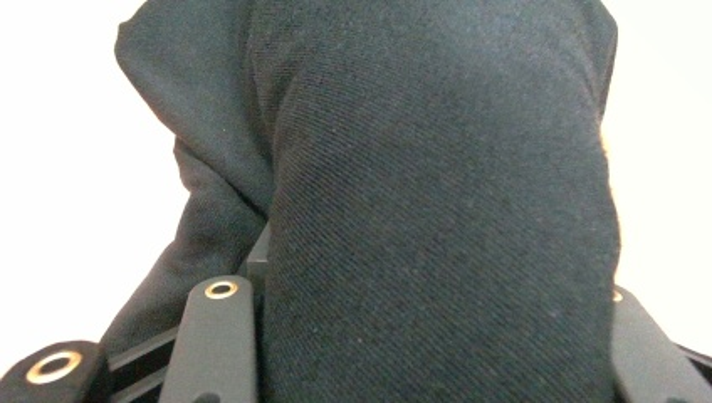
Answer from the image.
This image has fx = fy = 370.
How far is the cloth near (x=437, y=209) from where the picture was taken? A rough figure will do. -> It's roughly 5 centimetres from the lens.
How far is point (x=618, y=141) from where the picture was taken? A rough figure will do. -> It's roughly 22 centimetres from the lens.
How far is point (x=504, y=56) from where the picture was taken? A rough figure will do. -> It's roughly 6 centimetres from the lens.
